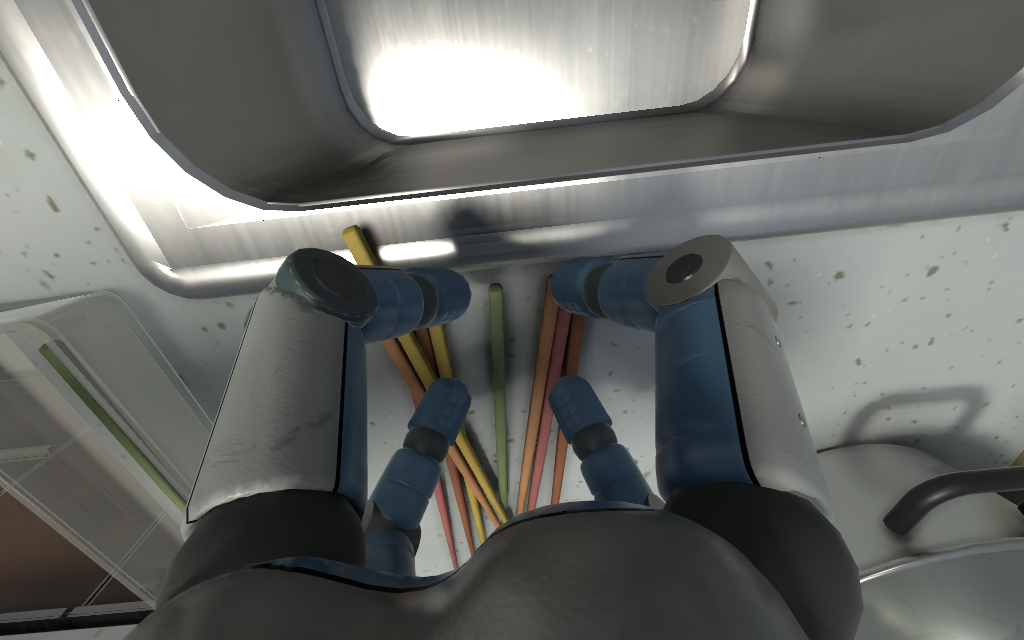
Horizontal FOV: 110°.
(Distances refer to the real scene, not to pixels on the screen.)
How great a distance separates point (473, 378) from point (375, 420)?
0.069m

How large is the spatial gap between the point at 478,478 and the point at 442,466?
0.028 metres

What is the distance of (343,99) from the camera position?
0.987ft

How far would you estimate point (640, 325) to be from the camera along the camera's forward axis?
0.098 meters

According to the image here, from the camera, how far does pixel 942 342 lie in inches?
8.25

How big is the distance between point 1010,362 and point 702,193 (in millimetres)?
235

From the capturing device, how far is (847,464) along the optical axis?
234mm

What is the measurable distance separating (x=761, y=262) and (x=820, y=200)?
0.112 feet

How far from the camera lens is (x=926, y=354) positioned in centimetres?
21.3

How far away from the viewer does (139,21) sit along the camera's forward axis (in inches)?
5.72

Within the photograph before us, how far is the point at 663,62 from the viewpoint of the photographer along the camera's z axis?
0.981 feet

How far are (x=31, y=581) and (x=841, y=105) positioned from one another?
1.067 meters

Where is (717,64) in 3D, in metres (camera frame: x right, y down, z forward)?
(0.170, -0.211, 0.301)

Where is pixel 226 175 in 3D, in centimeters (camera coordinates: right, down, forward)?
(-12.9, -6.5, 16.4)

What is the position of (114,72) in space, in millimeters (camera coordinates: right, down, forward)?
(-149, -93, 137)

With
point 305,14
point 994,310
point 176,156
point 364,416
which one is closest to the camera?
point 364,416

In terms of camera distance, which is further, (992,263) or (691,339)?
(992,263)

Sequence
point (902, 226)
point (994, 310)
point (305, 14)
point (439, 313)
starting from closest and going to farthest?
point (439, 313)
point (902, 226)
point (994, 310)
point (305, 14)

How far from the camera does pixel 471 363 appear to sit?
0.207 metres

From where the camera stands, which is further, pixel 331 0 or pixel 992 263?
pixel 331 0

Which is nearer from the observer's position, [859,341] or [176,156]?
[176,156]

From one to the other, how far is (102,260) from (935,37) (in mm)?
415

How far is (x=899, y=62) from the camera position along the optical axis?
0.190 m
